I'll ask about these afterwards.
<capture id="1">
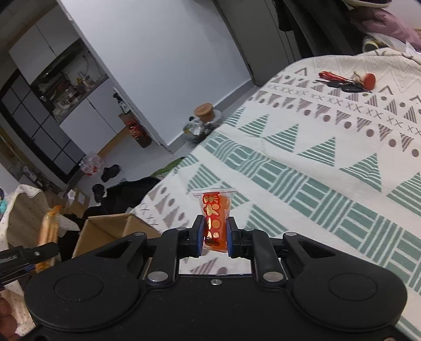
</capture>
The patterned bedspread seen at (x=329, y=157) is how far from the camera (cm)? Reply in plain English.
Maybe 26.2 centimeters.
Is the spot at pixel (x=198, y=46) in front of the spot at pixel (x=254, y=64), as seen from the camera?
Yes.
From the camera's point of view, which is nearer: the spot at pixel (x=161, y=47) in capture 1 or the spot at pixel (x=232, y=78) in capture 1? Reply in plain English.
Looks like the spot at pixel (x=161, y=47) in capture 1.
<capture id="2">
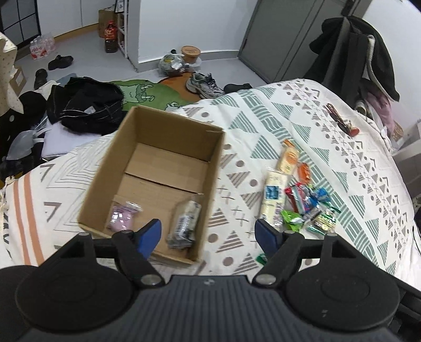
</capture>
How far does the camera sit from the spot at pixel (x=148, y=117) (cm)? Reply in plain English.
It's 29.0 centimeters away.
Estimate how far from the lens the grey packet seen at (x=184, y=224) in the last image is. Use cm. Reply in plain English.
Roughly 24.1 centimeters from the viewpoint.
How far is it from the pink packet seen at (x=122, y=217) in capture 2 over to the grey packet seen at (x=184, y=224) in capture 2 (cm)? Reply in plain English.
It's about 9.5 centimeters.
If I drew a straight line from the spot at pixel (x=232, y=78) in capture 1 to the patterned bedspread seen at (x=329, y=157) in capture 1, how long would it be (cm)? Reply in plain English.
Close to 134.6 centimeters.
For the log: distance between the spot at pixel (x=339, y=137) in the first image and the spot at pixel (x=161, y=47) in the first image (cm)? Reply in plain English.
approx 119.1 centimeters
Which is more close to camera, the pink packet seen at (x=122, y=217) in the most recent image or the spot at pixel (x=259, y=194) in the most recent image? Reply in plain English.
The pink packet seen at (x=122, y=217) in the most recent image is in front.
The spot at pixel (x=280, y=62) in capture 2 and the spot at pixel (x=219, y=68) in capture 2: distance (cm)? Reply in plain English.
46.8 centimeters
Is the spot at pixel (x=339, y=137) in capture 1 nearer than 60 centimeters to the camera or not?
Yes.
